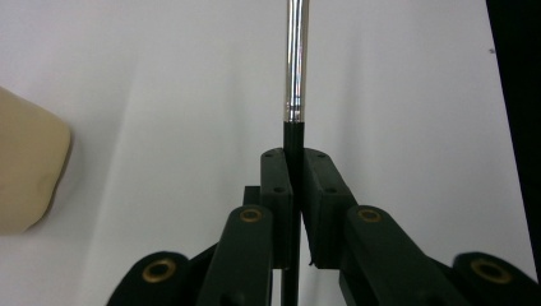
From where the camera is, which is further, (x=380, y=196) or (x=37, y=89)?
(x=37, y=89)

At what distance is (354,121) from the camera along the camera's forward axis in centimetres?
16.9

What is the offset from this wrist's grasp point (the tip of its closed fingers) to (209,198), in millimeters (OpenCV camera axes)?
(-47, 21, 54)

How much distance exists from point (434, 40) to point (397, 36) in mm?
23

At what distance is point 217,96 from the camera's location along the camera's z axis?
0.626ft

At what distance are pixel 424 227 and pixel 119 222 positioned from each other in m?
0.175

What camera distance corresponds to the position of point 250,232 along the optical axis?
0.063 m

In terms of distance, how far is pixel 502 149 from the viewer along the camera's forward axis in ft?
0.492

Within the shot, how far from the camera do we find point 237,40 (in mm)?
205

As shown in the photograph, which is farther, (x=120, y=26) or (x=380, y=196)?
(x=120, y=26)

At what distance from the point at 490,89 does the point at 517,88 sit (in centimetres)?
1.4

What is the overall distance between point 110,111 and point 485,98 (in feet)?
0.808

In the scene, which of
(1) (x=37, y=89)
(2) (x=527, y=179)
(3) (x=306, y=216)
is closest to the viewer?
(3) (x=306, y=216)

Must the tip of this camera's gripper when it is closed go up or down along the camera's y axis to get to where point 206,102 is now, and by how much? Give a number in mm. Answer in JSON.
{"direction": "up", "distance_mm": 41}

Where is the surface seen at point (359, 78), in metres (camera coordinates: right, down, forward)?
(0.058, -0.048, 0.178)

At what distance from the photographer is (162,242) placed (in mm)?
161

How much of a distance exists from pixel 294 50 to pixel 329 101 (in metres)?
0.089

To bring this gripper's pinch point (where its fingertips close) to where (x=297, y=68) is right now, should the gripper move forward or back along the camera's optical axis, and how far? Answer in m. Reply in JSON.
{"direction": "back", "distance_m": 0.019}

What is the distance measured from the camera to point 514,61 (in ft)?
0.544

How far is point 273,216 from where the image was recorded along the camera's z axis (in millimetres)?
76

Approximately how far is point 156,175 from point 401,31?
0.620 feet

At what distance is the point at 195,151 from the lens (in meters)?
0.179

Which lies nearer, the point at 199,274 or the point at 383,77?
the point at 199,274

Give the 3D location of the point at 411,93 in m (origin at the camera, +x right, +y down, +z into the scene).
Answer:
(0.087, -0.036, 0.169)

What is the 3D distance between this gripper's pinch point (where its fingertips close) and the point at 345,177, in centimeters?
5.6

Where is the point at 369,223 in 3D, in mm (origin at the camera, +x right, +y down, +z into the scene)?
(23, 17, 64)

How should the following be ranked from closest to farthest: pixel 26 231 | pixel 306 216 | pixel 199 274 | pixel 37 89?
pixel 199 274, pixel 306 216, pixel 26 231, pixel 37 89
